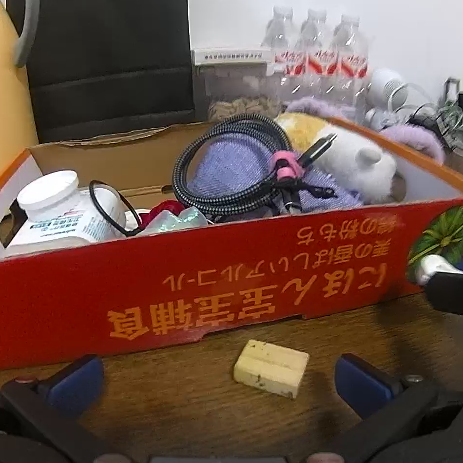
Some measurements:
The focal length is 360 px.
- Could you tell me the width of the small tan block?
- 1.2 inches
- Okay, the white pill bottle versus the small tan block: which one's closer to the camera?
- the small tan block
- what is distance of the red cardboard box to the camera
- 6.8 inches
